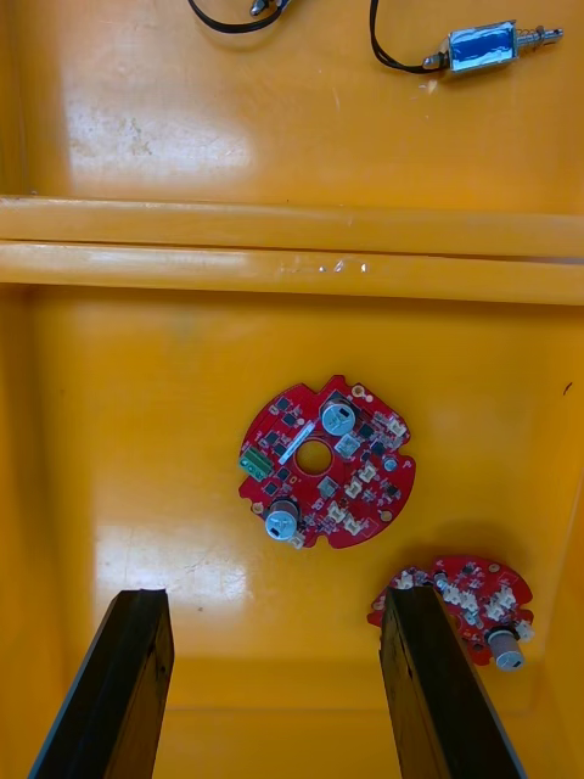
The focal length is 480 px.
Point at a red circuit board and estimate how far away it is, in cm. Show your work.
Position in the image: (374, 496)
Endpoints: (263, 410), (392, 519)
Apparent span = sqrt((392 - 263)**2 + (519 - 410)**2) = 169 px
Physical span ~ 9.0 cm
Distance from the camera = focal length * physical span / apparent span = 480 * 9.0 / 169 = 25.6 cm
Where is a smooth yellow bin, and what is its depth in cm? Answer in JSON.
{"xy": [167, 231], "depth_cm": 17.2}
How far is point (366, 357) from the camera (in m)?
0.249
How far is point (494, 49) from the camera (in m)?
0.204
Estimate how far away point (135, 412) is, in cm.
25.5
